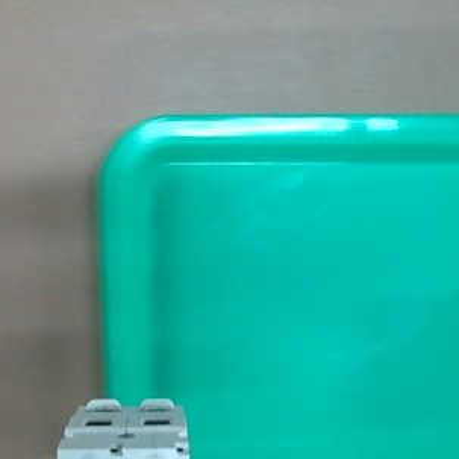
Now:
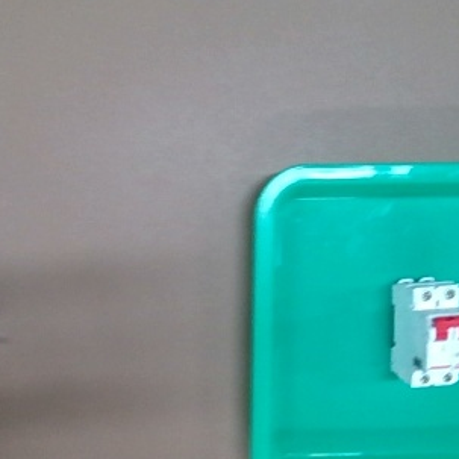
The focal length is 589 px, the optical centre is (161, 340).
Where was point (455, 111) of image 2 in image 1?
[396, 36]
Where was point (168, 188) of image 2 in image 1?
out of view
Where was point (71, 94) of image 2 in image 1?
out of view
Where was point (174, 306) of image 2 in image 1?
[9, 309]
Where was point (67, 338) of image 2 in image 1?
out of view
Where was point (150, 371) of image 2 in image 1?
out of view
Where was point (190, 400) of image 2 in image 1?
[39, 429]
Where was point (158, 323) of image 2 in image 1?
out of view
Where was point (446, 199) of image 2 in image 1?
[380, 165]
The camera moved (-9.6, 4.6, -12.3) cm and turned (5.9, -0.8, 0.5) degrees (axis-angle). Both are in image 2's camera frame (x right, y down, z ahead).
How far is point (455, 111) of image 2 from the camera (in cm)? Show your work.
Same point in image 1: (396, 36)
Lens distortion: small
Corrected for the turn = (396, 36) rotated by (-5.9, 0.8, -0.5) degrees = (392, 106)
Shift in x = 392 - 455 = -63 px
Pixels from centre = 392 - 161 = 231 px
Depth = (focal length * move right - pixels from centre * move ahead) / shift = (589 * (-9.6) - 231 * (-12.3)) / (-63) = (-5654.4 - (-2841.3)) / (-63) = -2813.1 / (-63) = 44.7 cm
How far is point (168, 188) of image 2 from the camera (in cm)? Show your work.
Same point in image 1: out of view, so can't triangulate
Estimated depth ~ 45.2 cm
